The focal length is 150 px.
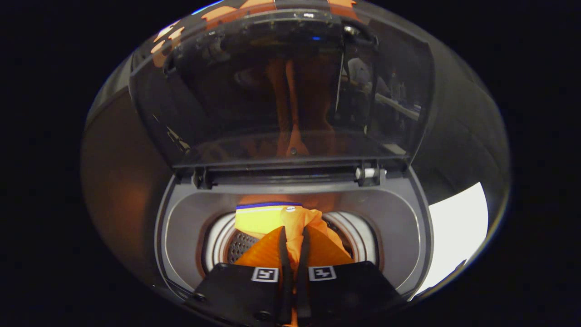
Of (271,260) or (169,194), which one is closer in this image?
(271,260)

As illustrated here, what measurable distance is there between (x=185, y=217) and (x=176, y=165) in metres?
0.09

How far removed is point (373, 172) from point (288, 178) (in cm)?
11.1

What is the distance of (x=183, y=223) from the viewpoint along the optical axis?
16.6cm

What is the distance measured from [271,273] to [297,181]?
136mm

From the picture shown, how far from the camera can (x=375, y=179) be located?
0.564 feet

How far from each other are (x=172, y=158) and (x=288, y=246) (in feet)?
0.72

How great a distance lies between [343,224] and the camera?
203 millimetres

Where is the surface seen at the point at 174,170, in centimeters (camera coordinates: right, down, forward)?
(-20.3, 0.2, 19.2)

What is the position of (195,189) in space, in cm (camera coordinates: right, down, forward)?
(-15.1, 3.4, 19.0)

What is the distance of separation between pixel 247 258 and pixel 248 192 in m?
0.11

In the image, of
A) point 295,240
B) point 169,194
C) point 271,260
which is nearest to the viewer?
point 271,260

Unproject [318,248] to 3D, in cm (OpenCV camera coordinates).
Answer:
(1.8, 6.6, 9.4)

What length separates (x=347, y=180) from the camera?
18.2cm

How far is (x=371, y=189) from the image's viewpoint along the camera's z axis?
0.555ft

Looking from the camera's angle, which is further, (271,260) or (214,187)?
(214,187)

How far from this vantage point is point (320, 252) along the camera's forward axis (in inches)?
3.50

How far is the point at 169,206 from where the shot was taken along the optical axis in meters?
0.17

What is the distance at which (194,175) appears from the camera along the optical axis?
0.18 m

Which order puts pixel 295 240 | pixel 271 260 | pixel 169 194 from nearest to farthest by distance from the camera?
pixel 271 260 → pixel 295 240 → pixel 169 194

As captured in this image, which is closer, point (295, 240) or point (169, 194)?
point (295, 240)

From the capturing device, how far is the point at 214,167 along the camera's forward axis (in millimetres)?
191

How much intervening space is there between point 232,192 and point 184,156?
0.10m
